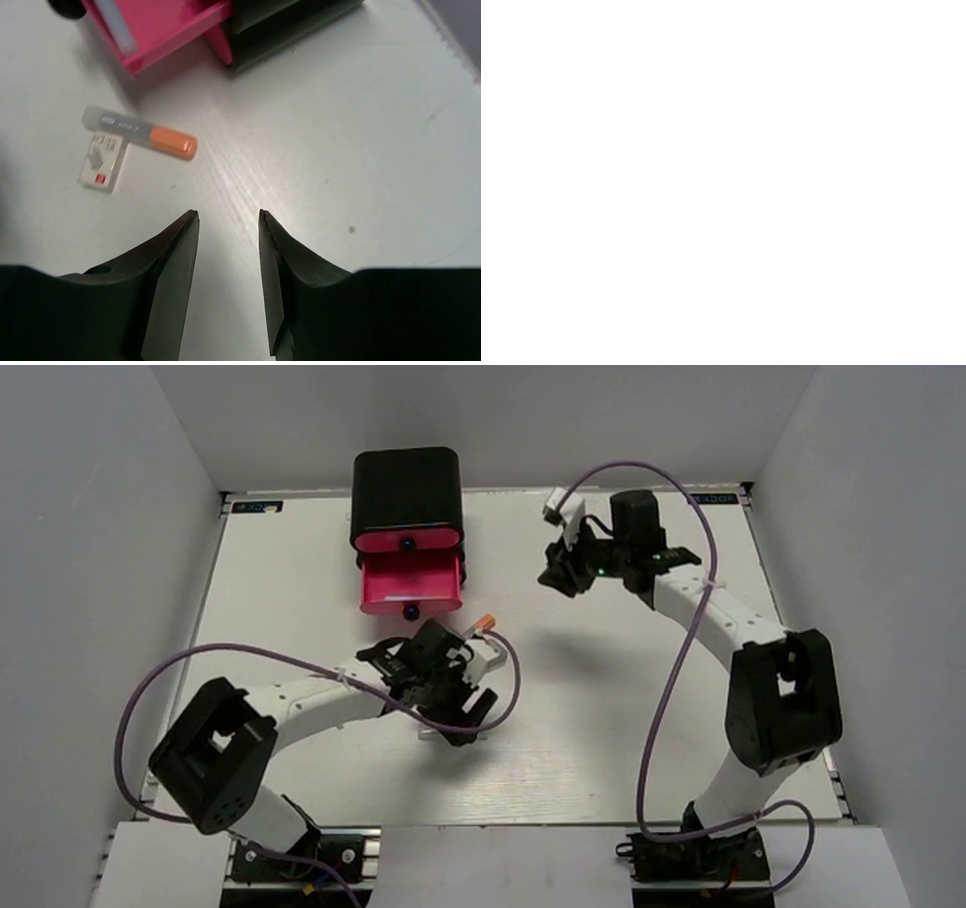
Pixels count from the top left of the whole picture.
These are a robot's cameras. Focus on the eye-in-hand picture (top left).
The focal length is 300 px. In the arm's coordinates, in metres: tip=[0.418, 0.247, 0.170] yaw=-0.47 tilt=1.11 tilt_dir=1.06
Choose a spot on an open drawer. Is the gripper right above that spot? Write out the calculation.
Open drawer: pixel (161, 25)
Going straight down, the gripper lands at: (222, 234)
Offset right in the image ≈ -0.057 m
Offset up in the image ≈ 0.170 m
Image right, in the arm's axes = (cos(yaw), sin(yaw)) = (cos(-0.47), sin(-0.47)) = (0.892, -0.453)
Image up, in the arm's axes = (-sin(yaw), cos(yaw)) = (0.453, 0.892)
Move = offset right · image right + offset up · image up = -0.057 · (0.892, -0.453) + 0.170 · (0.453, 0.892) = (0.026, 0.177) m
Target = tip + move = (0.418, 0.247) + (0.026, 0.177) = (0.444, 0.424) m
Distance to move = √(0.026² + 0.177²) = 0.179 m
Lined up (within 0.02 m)? 0.179 ≥ 0.02, so no
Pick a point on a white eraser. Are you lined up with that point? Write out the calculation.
White eraser: pixel (102, 159)
Going straight down, the gripper lands at: (222, 234)
Offset right in the image ≈ -0.119 m
Offset up in the image ≈ 0.069 m
Image right, in the arm's axes = (cos(yaw), sin(yaw)) = (cos(-0.47), sin(-0.47)) = (0.892, -0.453)
Image up, in the arm's axes = (-sin(yaw), cos(yaw)) = (0.453, 0.892)
Move = offset right · image right + offset up · image up = -0.119 · (0.892, -0.453) + 0.069 · (0.453, 0.892) = (-0.075, 0.115) m
Target = tip + move = (0.418, 0.247) + (-0.075, 0.115) = (0.343, 0.362) m
Distance to move = √((-0.075)² + 0.115²) = 0.137 m
Lined up (within 0.02 m)? 0.137 ≥ 0.02, so no
